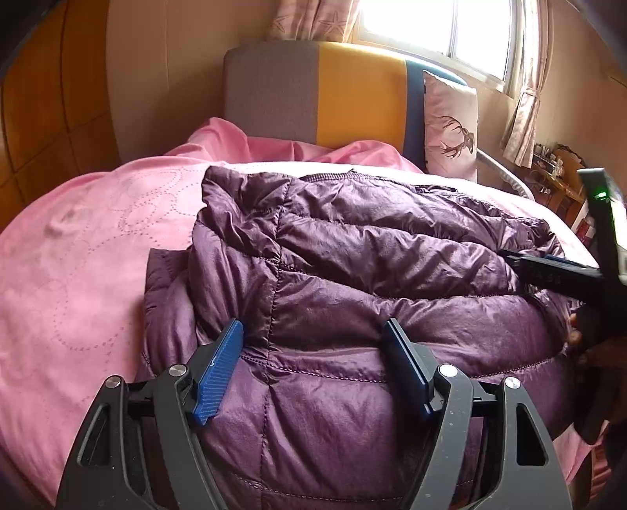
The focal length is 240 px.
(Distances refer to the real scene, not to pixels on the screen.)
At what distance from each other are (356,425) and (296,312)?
62 mm

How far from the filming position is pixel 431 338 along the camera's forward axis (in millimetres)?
117

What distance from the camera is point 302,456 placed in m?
0.079

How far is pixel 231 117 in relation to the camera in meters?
0.777

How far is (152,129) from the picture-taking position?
945 millimetres

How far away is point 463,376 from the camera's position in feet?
0.213

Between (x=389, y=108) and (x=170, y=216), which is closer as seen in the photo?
(x=170, y=216)

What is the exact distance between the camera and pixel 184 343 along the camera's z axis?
0.109 metres

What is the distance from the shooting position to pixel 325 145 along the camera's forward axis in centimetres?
88.6

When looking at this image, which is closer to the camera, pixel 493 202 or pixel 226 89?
pixel 493 202

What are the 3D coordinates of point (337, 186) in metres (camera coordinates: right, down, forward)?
(0.021, -0.063, 0.194)

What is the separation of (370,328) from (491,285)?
10.1cm

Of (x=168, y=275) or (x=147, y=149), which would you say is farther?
(x=147, y=149)

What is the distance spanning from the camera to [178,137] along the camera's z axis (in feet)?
3.290

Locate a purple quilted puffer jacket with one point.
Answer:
(353,275)

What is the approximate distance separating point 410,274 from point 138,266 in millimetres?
246

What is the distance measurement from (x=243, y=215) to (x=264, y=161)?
752mm

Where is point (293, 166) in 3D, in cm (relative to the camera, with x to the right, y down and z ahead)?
(-3.2, -15.8, 37.7)
